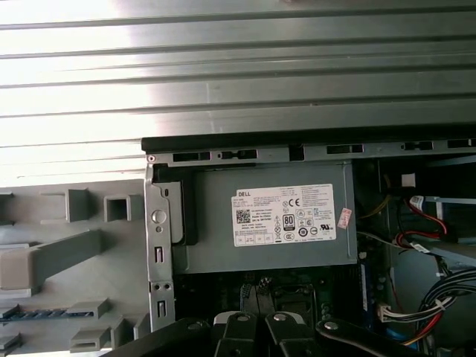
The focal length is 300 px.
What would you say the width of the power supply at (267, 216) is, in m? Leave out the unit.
0.079
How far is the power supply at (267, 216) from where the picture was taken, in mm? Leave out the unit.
222
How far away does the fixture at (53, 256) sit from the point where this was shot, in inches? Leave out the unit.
10.3
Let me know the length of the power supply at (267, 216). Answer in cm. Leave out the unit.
11.6
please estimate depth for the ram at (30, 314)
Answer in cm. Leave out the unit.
35.2
